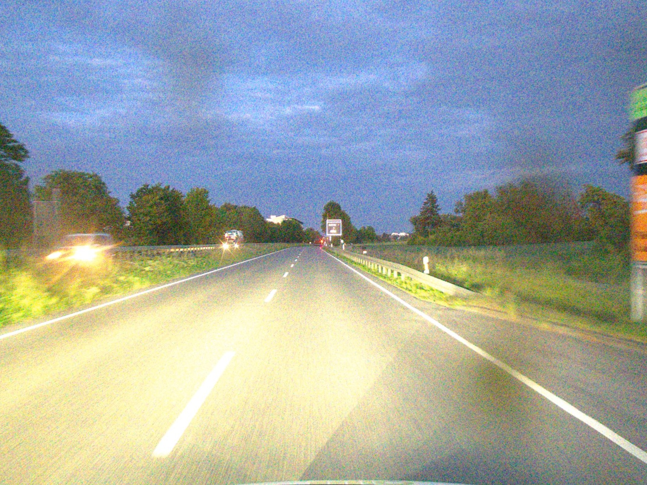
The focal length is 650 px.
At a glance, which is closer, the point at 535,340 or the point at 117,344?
the point at 117,344

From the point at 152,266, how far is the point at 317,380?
1967 cm

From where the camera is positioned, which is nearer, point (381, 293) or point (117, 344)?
point (117, 344)

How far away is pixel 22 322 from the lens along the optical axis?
38.0 feet

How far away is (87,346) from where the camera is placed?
923 centimetres

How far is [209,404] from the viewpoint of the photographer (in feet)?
20.2

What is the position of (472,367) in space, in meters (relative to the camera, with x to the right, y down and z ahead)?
(1.85, 1.47, 8.08)

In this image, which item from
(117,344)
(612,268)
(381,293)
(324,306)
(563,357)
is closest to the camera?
(563,357)

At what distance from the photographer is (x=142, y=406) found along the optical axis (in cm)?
603

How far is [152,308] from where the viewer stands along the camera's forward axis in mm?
14381

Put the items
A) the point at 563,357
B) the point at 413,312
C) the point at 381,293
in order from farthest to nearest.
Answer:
the point at 381,293, the point at 413,312, the point at 563,357

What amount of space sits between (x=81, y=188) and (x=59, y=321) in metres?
73.1

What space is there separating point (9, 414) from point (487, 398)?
4.42m

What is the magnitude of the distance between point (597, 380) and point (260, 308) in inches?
342

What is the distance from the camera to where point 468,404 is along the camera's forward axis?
6218mm

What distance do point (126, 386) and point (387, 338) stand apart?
187 inches

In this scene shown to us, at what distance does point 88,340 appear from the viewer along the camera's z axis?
31.8ft

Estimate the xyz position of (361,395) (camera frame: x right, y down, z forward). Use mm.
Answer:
(386, 1460, 6566)

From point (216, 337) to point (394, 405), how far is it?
4.89 meters

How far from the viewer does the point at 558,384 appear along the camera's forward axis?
23.3 feet

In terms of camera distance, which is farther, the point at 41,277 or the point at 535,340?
the point at 41,277

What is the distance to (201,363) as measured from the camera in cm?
810

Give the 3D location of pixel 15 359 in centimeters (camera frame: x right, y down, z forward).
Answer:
(-380, 137, 808)
